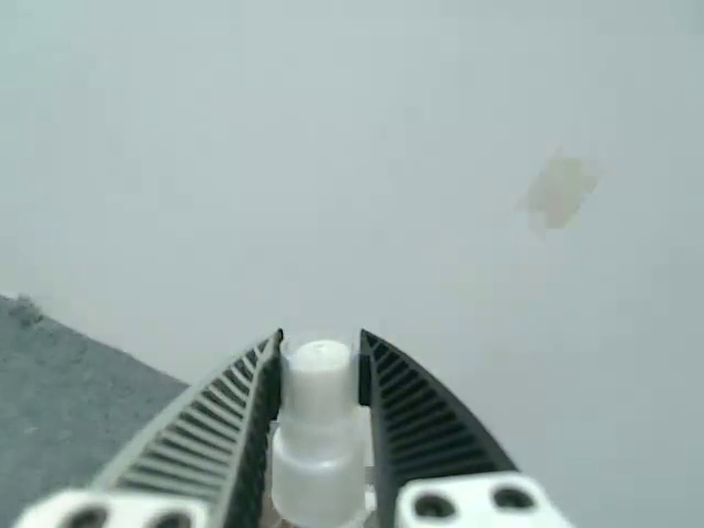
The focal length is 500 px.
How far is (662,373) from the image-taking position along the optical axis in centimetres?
56.7

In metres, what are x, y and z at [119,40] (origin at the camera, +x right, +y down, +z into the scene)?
(-0.201, -0.198, 0.434)

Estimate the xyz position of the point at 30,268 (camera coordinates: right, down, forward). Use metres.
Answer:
(-0.332, 0.001, 0.517)

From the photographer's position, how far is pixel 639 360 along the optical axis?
1.841 ft

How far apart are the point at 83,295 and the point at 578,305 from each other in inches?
20.80

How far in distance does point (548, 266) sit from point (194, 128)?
0.38 meters

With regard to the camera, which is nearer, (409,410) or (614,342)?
(409,410)

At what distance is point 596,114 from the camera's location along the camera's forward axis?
0.48 m

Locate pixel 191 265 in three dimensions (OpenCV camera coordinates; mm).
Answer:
(-163, -2, 514)

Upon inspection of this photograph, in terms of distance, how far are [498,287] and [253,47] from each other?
338 mm

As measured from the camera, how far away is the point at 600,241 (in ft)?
1.69

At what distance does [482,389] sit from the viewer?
575 millimetres

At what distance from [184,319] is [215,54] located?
0.884ft

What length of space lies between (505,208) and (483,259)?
56mm

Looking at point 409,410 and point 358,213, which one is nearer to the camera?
point 409,410

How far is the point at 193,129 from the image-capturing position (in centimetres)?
46.0

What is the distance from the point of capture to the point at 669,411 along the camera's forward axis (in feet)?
1.92

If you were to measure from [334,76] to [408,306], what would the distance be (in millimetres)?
243

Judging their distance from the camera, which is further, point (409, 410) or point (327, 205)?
point (327, 205)

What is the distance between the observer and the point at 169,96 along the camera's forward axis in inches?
17.67

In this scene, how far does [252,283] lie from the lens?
520 mm
